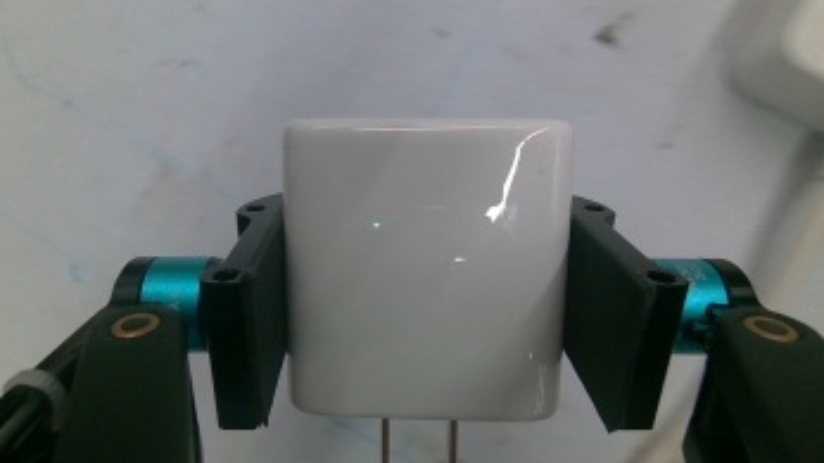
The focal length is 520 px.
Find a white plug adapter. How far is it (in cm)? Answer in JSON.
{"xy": [426, 200], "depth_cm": 8.5}
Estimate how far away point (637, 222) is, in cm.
17.9
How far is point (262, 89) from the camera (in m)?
0.193
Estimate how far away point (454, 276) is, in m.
0.086
